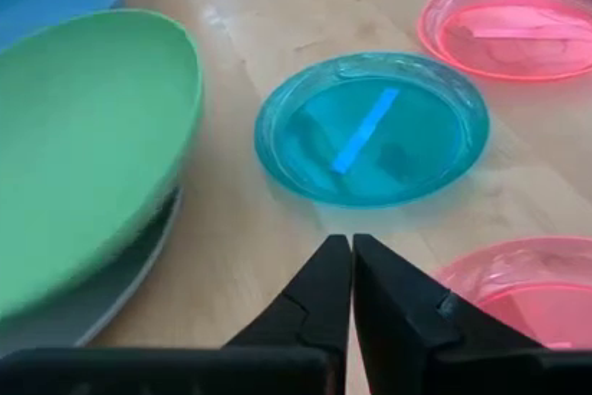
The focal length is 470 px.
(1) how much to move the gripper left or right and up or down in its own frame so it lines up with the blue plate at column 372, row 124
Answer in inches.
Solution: In the tool frame, pointing the fingers straight at the blue plate at column 372, row 124 calls for a shift of 1.5 in to the right and 1.1 in down.
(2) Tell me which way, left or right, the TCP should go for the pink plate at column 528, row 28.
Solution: Relative to the gripper, the pink plate at column 528, row 28 is on the right.
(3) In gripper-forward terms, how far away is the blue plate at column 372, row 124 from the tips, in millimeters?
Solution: Moving straight along its axis, the tool tip reaches the level of the blue plate at column 372, row 124 after 227 mm.
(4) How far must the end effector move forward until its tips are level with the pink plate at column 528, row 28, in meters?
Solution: To be level with the pink plate at column 528, row 28, the gripper must still advance 0.307 m.
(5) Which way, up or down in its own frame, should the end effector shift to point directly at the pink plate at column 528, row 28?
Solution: For pointing at the pink plate at column 528, row 28, the required vertical shift in the end effector's frame is up.
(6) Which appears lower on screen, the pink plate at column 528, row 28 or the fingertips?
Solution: In the 2D image, the fingertips appear lower than the pink plate at column 528, row 28.
